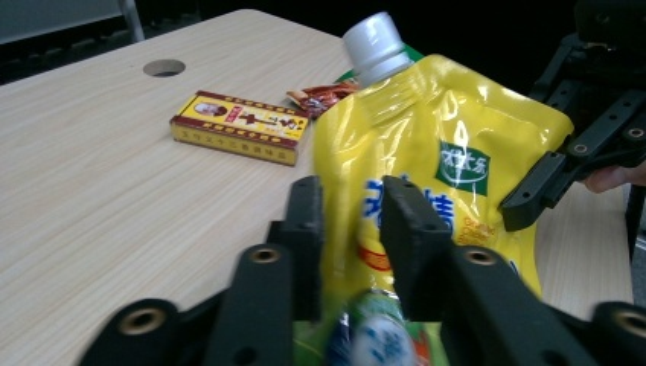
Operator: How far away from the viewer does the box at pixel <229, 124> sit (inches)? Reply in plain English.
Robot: The depth of the box at pixel <229, 124> is 12.2 in.
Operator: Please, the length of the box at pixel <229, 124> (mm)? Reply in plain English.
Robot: The longest visible dimension of the box at pixel <229, 124> is 120 mm.
